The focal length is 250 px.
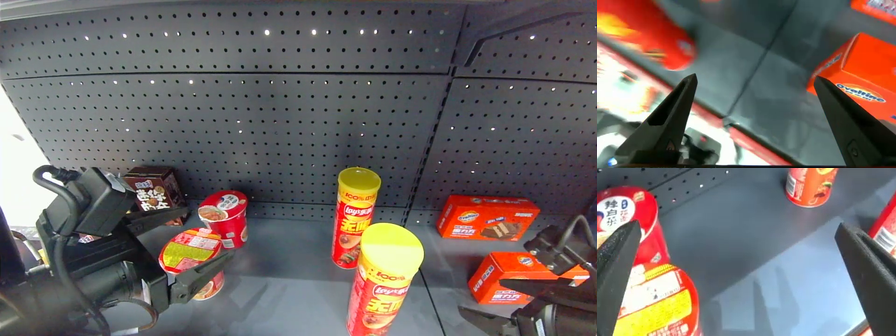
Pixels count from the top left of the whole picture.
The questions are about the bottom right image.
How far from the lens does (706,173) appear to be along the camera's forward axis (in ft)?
1.277

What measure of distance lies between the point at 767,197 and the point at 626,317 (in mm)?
282

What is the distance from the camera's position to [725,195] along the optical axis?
0.410 m

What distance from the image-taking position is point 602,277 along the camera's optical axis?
0.080m

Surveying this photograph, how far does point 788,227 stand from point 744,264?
88 mm

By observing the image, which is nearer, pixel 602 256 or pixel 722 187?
pixel 602 256

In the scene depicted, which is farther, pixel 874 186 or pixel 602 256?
pixel 874 186

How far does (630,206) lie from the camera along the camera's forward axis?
262mm

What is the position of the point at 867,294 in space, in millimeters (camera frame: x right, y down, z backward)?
(47, 16, -105)

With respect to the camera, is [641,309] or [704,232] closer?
[641,309]

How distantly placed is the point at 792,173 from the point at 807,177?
0.025 meters

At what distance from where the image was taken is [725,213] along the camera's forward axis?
15.34 inches

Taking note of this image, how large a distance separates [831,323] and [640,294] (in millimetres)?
210

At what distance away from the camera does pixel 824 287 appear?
324mm

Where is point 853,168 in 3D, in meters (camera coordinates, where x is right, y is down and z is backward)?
(0.174, -0.138, -0.435)

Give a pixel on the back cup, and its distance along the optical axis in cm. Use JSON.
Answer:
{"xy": [615, 218], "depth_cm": 25.5}

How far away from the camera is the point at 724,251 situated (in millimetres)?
354

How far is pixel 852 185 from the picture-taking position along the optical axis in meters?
0.415
